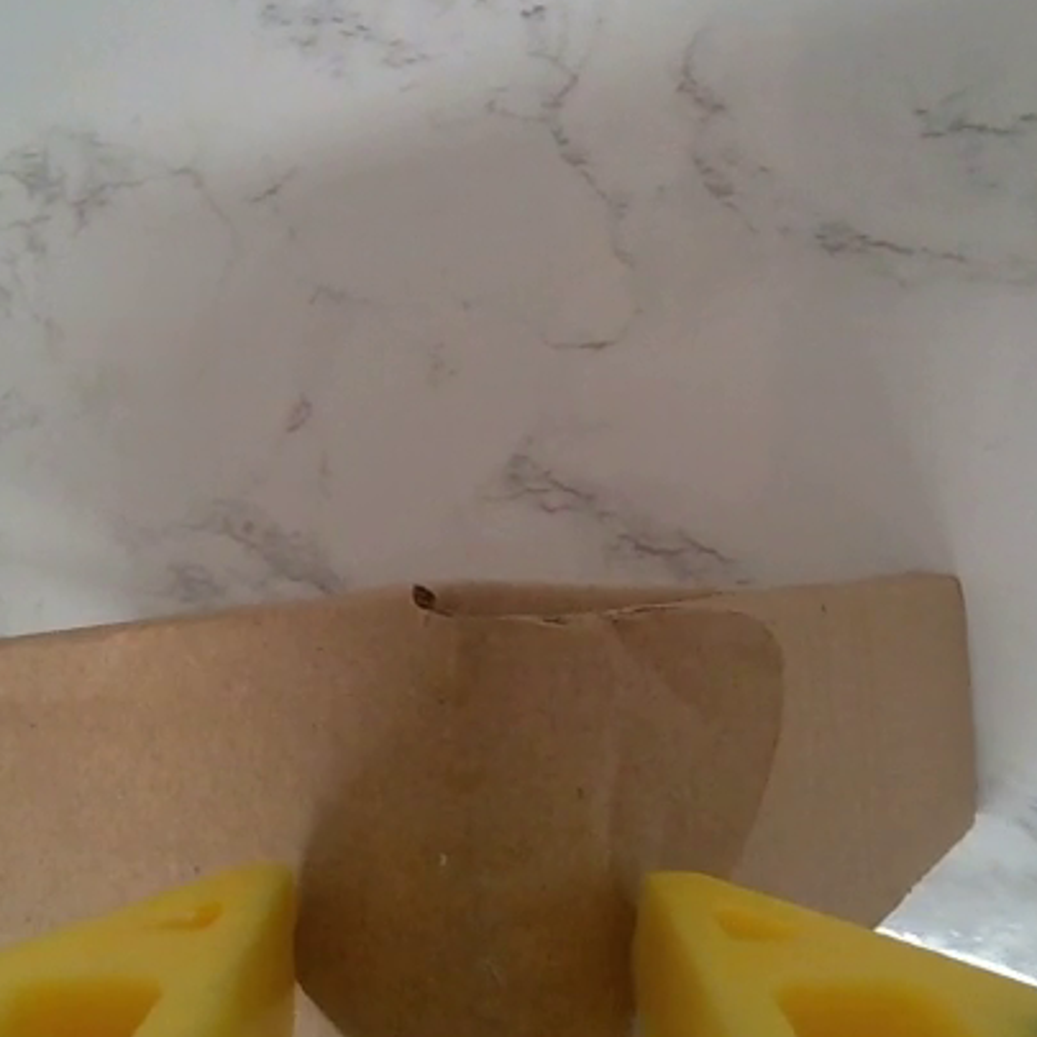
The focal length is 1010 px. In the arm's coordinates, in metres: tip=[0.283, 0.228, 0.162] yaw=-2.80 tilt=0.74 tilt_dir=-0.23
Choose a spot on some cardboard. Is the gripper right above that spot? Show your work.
Cardboard: at (469, 759)
Where the gripper would land: (472, 919)
Gap right in the picture ≈ 0.005 m
Gap up in the picture ≈ 0.017 m
Picture right, in the arm's axes = (cos(yaw), sin(yaw)) = (cos(-2.80), sin(-2.80)) = (-0.942, -0.335)
Picture up, in the arm's axes = (-sin(yaw), cos(yaw)) = (0.335, -0.942)
Move = gap right × picture right + gap up × picture up = 0.005 × (-0.942, -0.335) + 0.017 × (0.335, -0.942) = (0.001, -0.018) m
Goal = tip + move = (0.283, 0.228) + (0.001, -0.018) = (0.284, 0.210) m
Length of the move = √(0.001² + (-0.018)²) = 0.018 m
Lined up (within 0.02 m)? 0.018 < 0.02, so yes
